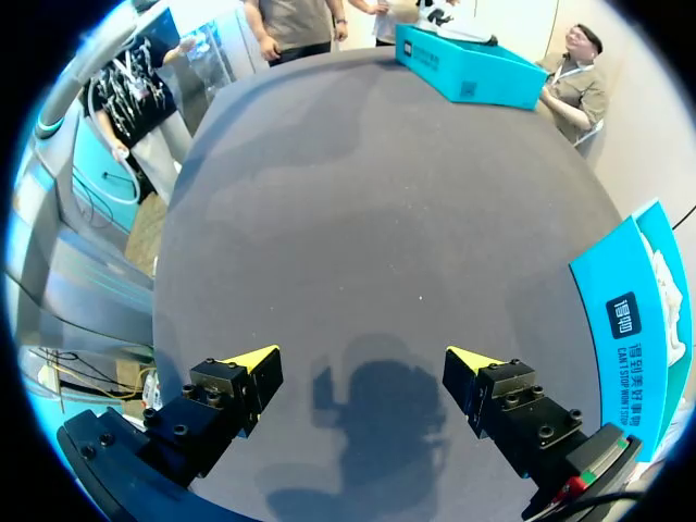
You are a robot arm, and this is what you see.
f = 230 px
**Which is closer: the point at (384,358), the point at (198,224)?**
the point at (384,358)

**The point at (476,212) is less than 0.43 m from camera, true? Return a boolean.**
true

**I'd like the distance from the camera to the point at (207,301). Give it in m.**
0.254 m

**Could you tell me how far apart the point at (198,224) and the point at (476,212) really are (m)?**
0.427 m

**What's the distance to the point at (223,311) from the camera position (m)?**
0.247 m

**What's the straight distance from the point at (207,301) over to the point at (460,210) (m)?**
0.361 m

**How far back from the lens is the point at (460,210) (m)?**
0.278 m

